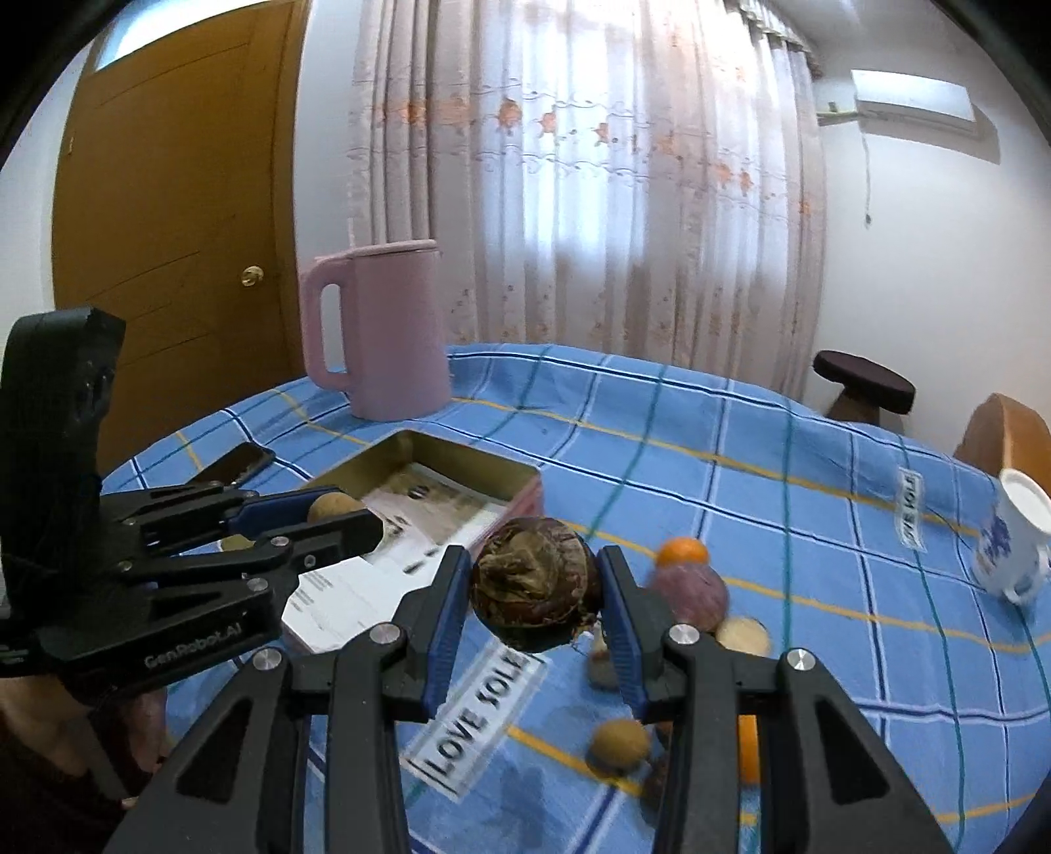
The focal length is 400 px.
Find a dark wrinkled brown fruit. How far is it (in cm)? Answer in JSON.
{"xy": [534, 576], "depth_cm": 10.4}
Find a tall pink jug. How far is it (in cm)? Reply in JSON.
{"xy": [395, 378], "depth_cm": 45.9}
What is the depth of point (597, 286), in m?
1.242
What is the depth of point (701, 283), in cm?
141.6
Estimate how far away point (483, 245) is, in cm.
103.2
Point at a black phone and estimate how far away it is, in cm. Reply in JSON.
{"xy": [249, 458], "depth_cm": 37.6}
